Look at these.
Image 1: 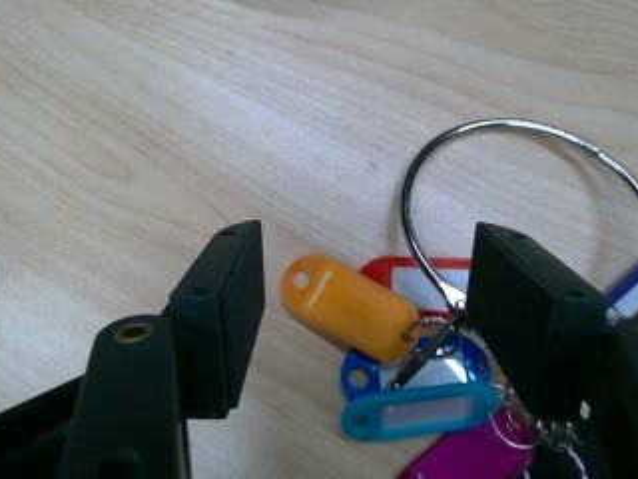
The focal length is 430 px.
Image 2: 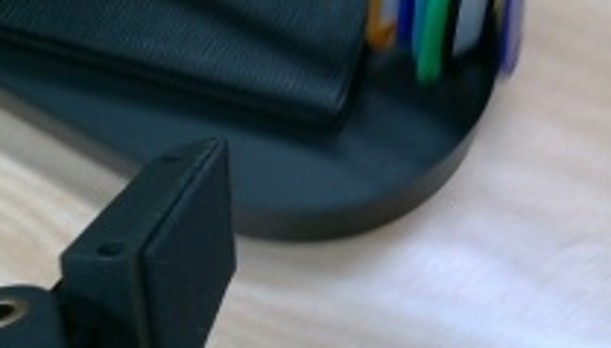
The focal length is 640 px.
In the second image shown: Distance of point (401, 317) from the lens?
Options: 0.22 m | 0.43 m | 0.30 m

0.22 m

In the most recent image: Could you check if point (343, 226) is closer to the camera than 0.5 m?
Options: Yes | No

Yes

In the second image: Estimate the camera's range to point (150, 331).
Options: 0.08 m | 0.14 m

0.08 m

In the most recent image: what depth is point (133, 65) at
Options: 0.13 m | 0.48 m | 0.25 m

0.25 m

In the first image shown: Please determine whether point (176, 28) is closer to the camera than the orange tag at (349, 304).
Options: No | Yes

No

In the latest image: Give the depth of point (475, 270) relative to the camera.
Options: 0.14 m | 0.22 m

0.22 m

